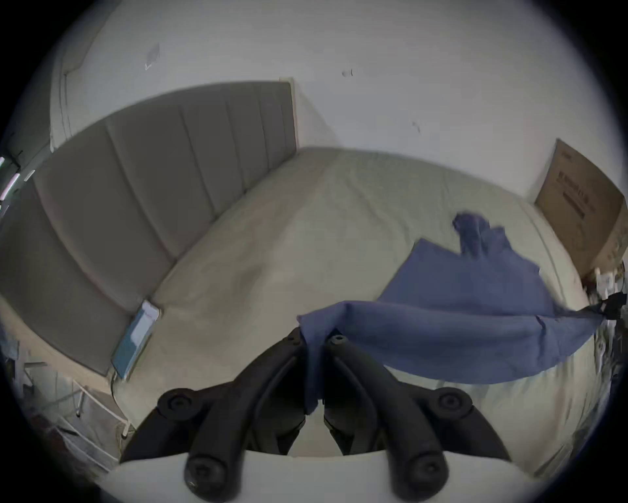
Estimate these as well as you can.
Who's farther from the camera here, the point at column 379, row 95 or the point at column 397, row 190? -> Of the two, the point at column 379, row 95 and the point at column 397, row 190, the farther is the point at column 379, row 95.
Kindly provide the distance between the point at column 436, row 121 and the point at column 379, row 95. -> As the crow flies, the point at column 436, row 121 to the point at column 379, row 95 is 11.5 inches.
Give me the range from the camera to the point at column 226, row 228. -> Along the camera's viewing axis, the point at column 226, row 228 is 15.6 inches out.
What's the camera-distance offset of the point at column 436, row 121 beyond the point at column 355, row 243? -> The distance from the camera to the point at column 436, row 121 exceeds that to the point at column 355, row 243 by 10.3 inches.
If you measured straight from the point at column 397, row 190 to the point at column 355, row 243 with a ruler, what would you get? -> The point at column 397, row 190 and the point at column 355, row 243 are 10.3 inches apart.
Please report the distance between the lens and the point at column 275, row 242. -> Measured from the camera, the point at column 275, row 242 is 13.9 inches away.
Quick one: depth of the point at column 288, row 227? -> Looking through the camera, the point at column 288, row 227 is about 15.0 inches away.
How much is the distance from the point at column 275, row 242 to the point at column 288, row 227? -> Measured in 3D, the distance from the point at column 275, row 242 to the point at column 288, row 227 is 1.9 inches.
